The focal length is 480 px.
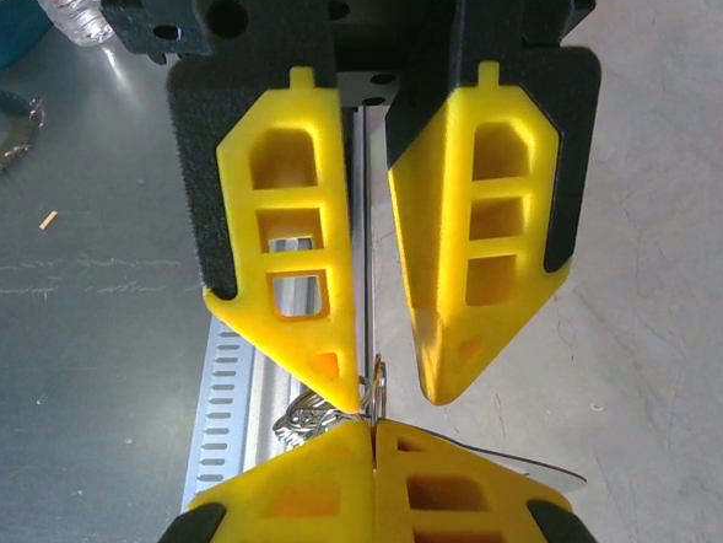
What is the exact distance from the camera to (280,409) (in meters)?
0.37

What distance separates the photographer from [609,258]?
0.41 m

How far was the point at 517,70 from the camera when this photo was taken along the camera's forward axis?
0.08 m

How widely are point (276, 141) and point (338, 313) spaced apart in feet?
0.11

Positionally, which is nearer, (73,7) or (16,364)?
(16,364)

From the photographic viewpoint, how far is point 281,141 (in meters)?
0.08

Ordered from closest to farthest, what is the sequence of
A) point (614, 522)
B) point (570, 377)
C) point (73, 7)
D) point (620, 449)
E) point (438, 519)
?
point (438, 519)
point (614, 522)
point (620, 449)
point (570, 377)
point (73, 7)

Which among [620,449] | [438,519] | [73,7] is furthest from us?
[73,7]

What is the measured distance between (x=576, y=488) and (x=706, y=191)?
0.30 m

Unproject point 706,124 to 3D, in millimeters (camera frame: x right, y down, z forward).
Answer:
(339, -144, 466)

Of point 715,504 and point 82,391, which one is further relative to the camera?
point 82,391

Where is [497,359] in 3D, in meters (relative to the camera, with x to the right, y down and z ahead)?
(0.106, 0.068, 0.374)

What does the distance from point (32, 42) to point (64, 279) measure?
34.8cm

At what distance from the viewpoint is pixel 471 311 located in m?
0.10

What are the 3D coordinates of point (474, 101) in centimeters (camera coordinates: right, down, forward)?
(1.9, -2.9, 8.1)

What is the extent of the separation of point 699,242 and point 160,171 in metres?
0.51

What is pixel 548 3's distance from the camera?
0.08 meters

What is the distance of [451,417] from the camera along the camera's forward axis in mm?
357

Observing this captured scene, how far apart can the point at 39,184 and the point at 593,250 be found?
538 millimetres

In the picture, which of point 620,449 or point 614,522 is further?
point 620,449

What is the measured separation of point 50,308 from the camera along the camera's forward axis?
422 mm

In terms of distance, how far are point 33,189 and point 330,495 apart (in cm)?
54.3

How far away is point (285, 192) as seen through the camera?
0.266ft
